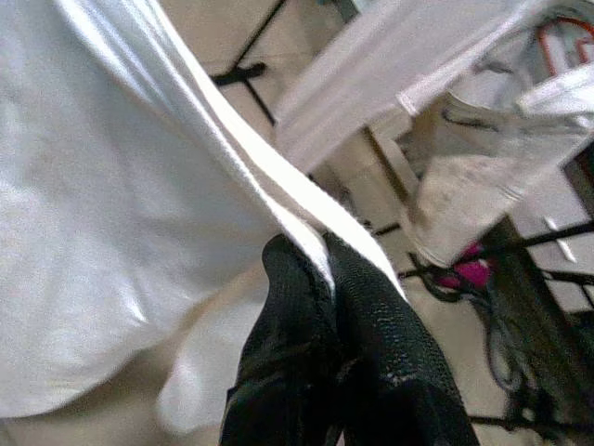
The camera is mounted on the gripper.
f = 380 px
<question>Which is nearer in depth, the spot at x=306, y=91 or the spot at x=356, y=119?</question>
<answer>It's the spot at x=356, y=119.</answer>
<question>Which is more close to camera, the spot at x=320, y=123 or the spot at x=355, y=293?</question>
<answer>I'd say the spot at x=355, y=293.</answer>
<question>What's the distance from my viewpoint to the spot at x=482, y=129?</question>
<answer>Depth: 78.0cm.</answer>
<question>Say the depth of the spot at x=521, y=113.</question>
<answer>Its depth is about 69.9cm.</answer>
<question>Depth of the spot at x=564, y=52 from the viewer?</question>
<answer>It's 71.2cm away.</answer>
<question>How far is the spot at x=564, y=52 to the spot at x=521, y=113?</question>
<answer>Close to 15.1cm.</answer>
